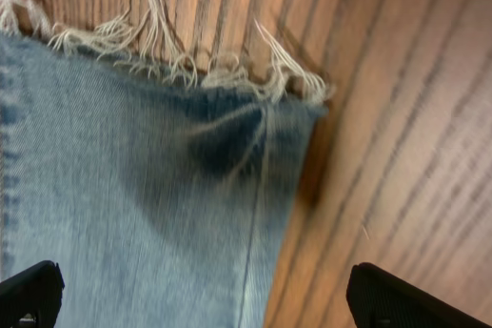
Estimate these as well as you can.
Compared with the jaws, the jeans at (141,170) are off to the left.
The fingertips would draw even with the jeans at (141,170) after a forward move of 0.05 m.
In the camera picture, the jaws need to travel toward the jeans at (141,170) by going up.
